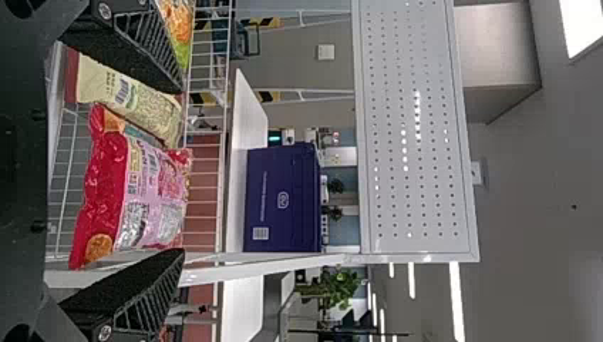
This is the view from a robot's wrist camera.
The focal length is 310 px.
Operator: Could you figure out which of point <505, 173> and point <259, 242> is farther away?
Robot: Point <505, 173>
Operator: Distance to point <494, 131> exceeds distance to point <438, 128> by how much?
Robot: 2.31 metres
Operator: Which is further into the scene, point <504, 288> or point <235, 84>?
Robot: Point <504, 288>
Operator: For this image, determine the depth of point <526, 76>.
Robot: 2.20 metres
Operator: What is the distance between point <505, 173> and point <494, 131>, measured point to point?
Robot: 0.43 metres
